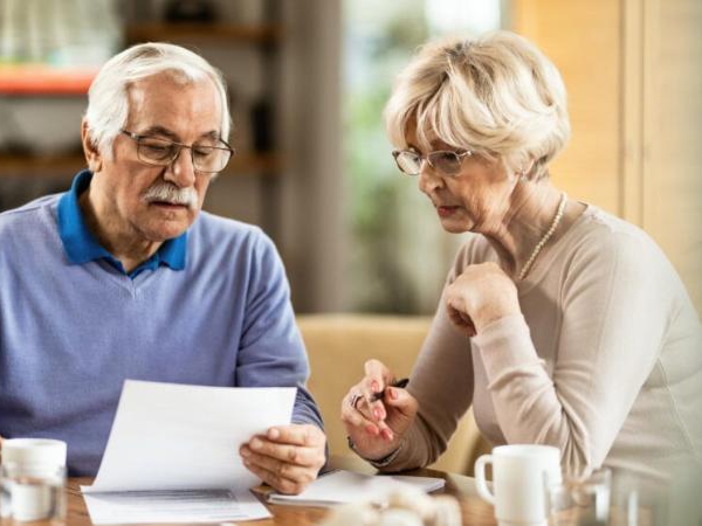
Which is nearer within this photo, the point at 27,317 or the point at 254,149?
the point at 27,317

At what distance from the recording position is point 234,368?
1.85 meters

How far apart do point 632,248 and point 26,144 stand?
421cm

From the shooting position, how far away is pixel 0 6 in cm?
535

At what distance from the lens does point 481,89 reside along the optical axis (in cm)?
160

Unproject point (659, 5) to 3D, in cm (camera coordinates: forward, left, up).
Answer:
(295, -74, 62)

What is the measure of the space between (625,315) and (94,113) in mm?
813

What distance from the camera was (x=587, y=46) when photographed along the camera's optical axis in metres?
3.25

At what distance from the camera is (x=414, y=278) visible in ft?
16.1

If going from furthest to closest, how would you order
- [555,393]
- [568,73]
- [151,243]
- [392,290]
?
[392,290]
[568,73]
[151,243]
[555,393]

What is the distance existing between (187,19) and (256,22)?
399 mm

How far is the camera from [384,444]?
166 cm

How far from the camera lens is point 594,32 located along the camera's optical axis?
10.6ft

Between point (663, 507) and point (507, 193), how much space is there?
596 millimetres

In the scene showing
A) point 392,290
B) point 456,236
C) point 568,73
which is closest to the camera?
point 568,73

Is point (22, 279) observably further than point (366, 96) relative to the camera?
No

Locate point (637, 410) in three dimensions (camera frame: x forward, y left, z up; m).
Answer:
(1.61, -0.38, -0.20)

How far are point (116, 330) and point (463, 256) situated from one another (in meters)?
0.53

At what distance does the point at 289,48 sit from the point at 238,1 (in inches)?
14.1

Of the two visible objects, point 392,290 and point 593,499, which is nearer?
point 593,499

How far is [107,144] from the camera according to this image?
1.76 metres

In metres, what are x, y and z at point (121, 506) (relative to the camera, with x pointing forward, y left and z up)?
(1.38, 0.27, -0.28)

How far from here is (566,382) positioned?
153cm
